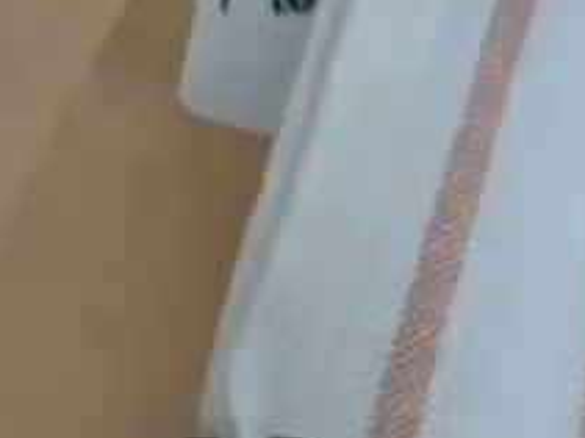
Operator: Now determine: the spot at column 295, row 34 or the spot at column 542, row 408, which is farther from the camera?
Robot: the spot at column 295, row 34
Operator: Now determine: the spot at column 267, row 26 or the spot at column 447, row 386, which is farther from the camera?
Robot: the spot at column 267, row 26
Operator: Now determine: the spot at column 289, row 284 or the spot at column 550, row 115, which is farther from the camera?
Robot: the spot at column 550, row 115
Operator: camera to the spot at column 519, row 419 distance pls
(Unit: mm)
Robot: around 142 millimeters
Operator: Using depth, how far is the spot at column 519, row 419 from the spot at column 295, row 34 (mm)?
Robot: around 102 millimeters
